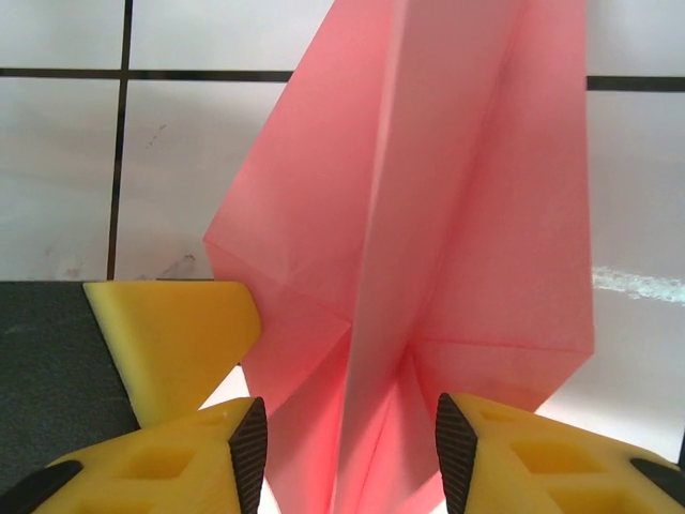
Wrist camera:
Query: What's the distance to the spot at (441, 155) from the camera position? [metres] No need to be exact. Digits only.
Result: 0.12
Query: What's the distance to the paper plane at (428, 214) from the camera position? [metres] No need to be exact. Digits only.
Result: 0.12
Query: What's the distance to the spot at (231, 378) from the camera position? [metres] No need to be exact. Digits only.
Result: 0.16
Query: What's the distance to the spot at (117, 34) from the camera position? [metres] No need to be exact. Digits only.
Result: 0.16
